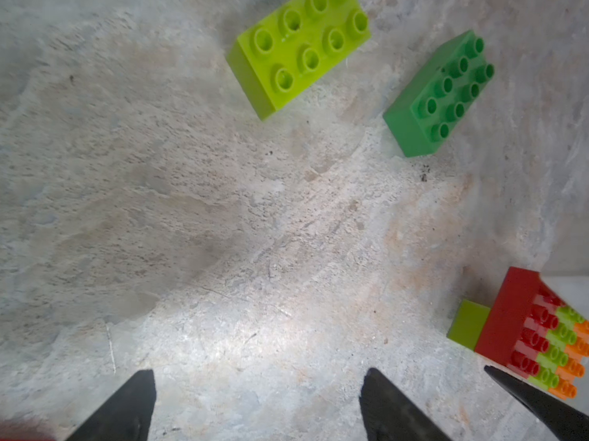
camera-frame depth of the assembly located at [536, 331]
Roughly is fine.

Looks like 19cm.

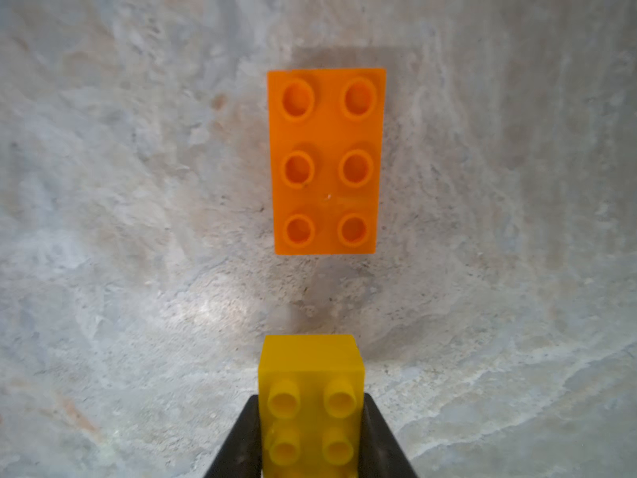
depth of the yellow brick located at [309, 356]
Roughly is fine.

Looks like 8cm.

